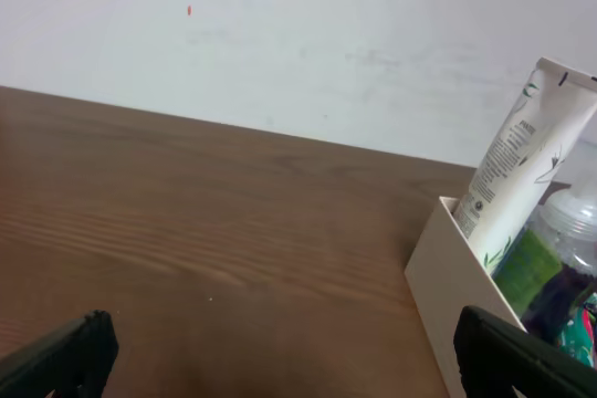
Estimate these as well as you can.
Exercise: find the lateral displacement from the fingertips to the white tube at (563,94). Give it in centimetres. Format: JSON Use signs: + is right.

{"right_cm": 17.8}

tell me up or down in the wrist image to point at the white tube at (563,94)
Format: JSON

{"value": "up"}

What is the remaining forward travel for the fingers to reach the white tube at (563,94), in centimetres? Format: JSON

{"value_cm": 15.7}

